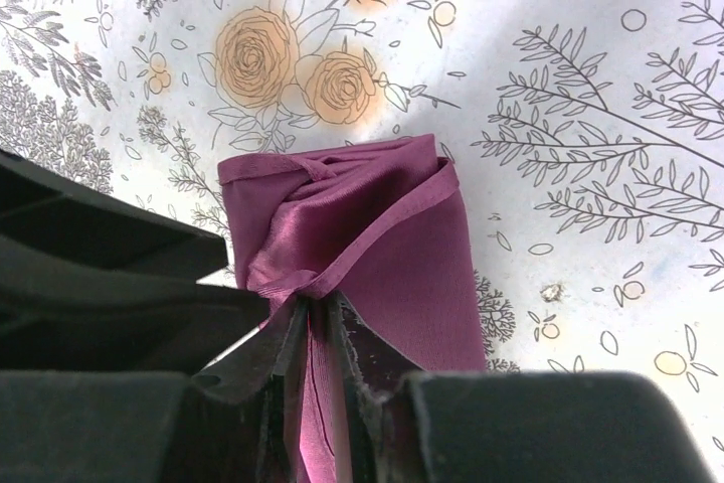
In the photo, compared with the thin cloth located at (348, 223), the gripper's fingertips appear lower.
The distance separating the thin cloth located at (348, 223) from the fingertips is 1.1 inches.
